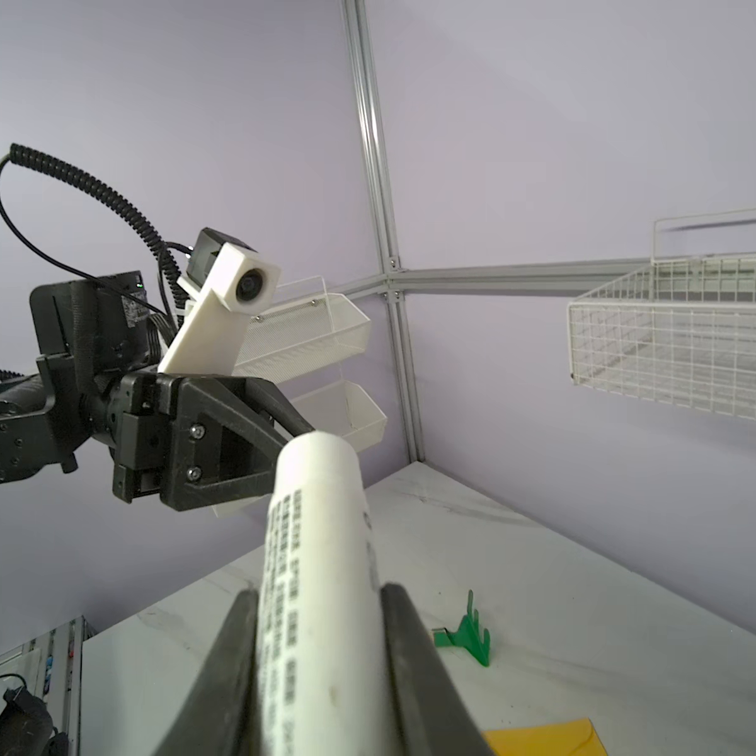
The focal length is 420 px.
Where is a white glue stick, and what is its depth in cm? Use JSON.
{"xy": [326, 710], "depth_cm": 5.9}
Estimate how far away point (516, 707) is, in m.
0.461
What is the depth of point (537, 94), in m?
0.549
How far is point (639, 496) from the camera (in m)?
0.581
